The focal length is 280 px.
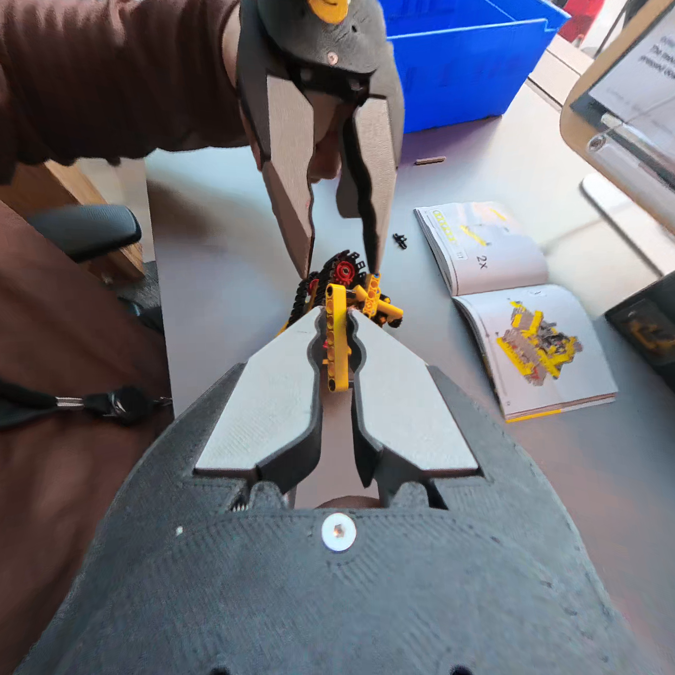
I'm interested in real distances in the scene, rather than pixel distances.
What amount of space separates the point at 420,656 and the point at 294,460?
1.57 inches

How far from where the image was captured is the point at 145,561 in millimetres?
49

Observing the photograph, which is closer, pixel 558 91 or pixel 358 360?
pixel 358 360

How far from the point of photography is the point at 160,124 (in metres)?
0.242

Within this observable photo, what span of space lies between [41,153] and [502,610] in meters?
0.429

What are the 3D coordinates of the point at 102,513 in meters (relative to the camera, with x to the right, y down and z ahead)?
(-0.162, 0.121, 0.196)

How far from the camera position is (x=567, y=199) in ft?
1.120

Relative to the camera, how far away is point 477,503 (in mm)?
58

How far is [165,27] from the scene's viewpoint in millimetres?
195

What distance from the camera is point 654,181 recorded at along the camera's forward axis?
0.788ft

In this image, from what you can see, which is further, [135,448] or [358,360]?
[135,448]

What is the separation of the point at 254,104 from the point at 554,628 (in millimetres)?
203

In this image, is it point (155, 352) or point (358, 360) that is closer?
point (358, 360)

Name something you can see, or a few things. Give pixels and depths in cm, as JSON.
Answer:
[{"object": "blue bin", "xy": [456, 65], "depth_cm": 32.2}, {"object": "long yellow beam", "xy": [338, 340], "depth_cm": 14.1}, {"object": "small black pin", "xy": [400, 241], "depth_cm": 29.6}, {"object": "brown sleeve", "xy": [109, 73], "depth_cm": 21.8}]

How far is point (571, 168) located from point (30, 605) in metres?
0.628

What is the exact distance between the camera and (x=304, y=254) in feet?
0.545

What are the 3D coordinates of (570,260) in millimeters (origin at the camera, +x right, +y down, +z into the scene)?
(246, -81, 299)

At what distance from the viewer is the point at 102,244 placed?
35.2 cm
